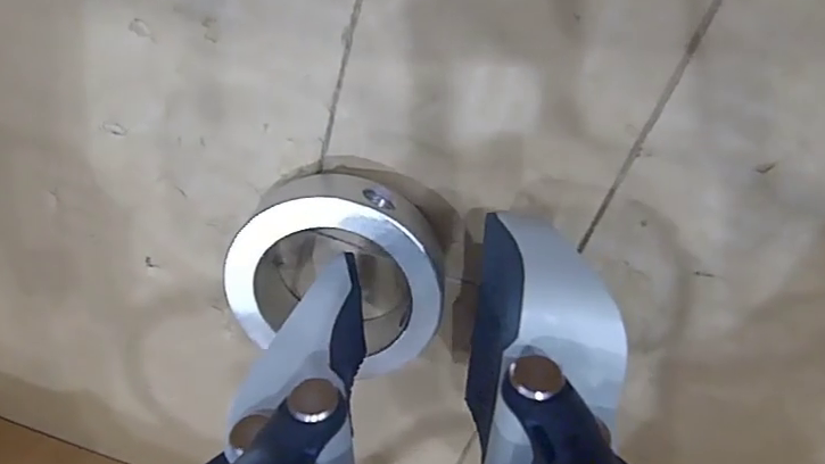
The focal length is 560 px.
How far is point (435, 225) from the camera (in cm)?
13.4
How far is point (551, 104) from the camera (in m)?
0.12
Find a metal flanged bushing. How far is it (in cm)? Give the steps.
Position in the image: (306, 220)
Endpoints: (233, 240), (443, 298)
Size in the image = sqrt((443 - 233)**2 + (298 - 240)**2) = 218 px
Physical size ~ 5.1 cm
Depth = focal length * physical size / size in the image = 560 * 5.1 / 218 = 13.1 cm
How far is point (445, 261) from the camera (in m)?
0.14
